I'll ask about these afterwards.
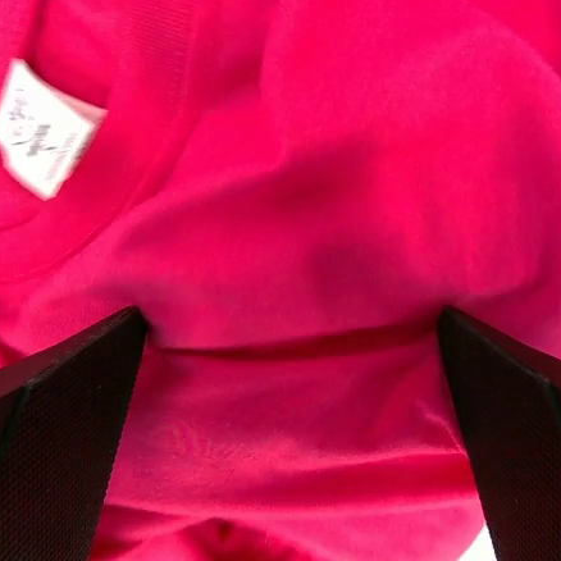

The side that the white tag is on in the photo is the left.
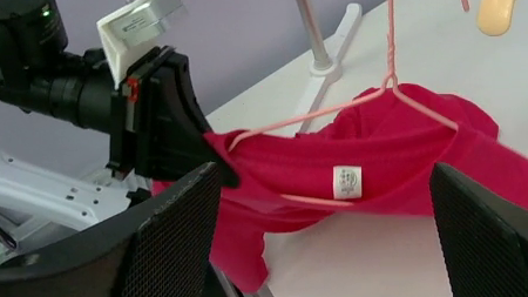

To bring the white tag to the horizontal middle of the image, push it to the left.
